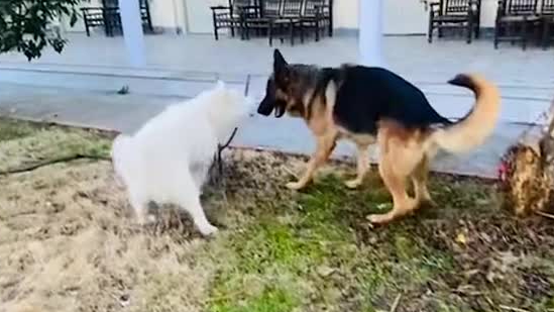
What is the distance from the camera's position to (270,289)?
2.46 meters

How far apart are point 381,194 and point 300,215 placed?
0.49 m

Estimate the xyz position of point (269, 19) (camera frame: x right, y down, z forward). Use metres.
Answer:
(-0.10, -1.98, 8.87)

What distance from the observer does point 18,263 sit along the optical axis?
9.08ft

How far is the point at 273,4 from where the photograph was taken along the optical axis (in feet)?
31.2

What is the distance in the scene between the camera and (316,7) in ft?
29.4

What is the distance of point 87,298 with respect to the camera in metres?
2.48

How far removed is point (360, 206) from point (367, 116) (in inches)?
20.6

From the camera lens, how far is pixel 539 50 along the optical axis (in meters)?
7.09

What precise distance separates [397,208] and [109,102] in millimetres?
3582

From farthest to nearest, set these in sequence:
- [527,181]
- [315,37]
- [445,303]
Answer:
[315,37] > [527,181] > [445,303]

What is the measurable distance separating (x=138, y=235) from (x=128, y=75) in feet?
13.1

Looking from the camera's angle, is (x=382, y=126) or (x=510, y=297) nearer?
(x=510, y=297)

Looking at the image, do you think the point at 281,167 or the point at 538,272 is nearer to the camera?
the point at 538,272

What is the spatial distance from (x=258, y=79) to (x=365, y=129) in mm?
3290

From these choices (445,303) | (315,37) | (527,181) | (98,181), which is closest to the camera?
(445,303)

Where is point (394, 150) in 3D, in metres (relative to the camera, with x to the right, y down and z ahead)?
(0.52, -0.02, 2.71)

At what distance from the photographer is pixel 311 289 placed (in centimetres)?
244

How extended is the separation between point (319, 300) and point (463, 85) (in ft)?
3.48

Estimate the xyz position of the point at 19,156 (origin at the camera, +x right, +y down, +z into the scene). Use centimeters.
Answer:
(-175, 0, 419)

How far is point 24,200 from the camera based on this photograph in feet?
11.3

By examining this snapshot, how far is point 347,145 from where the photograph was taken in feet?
13.2
